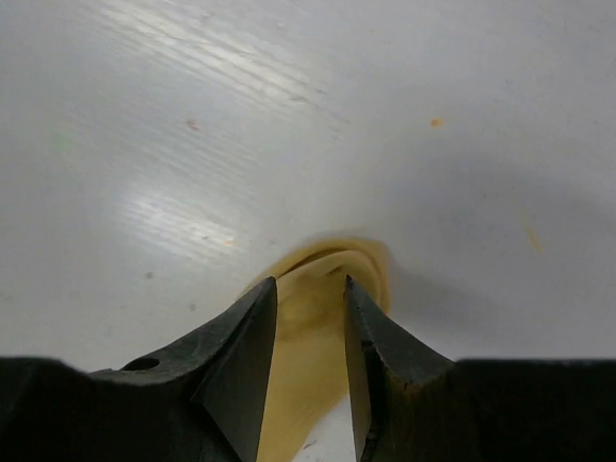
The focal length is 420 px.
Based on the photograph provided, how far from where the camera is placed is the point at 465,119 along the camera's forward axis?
18.2 cm

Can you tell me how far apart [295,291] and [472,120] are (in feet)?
0.361

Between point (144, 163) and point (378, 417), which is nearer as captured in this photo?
point (378, 417)

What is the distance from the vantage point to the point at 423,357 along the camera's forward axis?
7.9cm

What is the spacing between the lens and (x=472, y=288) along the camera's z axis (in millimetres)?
199

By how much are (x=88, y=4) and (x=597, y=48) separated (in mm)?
217

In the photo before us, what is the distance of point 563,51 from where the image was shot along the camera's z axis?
0.173 m

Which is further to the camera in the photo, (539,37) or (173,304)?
(173,304)

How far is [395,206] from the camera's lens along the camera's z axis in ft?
0.631

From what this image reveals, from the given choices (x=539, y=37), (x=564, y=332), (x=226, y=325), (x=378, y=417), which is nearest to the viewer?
(x=378, y=417)

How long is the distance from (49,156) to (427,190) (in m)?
0.176

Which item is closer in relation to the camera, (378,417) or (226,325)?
(378,417)

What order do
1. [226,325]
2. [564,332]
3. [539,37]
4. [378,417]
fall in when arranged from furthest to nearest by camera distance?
1. [564,332]
2. [539,37]
3. [226,325]
4. [378,417]

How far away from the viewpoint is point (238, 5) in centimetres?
17.7

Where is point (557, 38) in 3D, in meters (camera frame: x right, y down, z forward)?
(0.105, -0.081, 0.172)

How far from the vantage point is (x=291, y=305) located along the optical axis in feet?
0.637

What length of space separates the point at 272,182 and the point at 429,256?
0.082 m

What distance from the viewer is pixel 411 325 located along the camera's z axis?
0.673ft

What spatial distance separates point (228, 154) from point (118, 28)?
70 mm

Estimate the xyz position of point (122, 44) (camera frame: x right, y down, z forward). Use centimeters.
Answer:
(-8.0, -8.1, 18.4)

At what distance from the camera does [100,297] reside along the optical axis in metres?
0.213

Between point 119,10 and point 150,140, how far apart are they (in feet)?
0.181

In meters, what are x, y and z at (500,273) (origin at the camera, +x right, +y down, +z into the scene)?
(0.093, 0.020, 0.196)
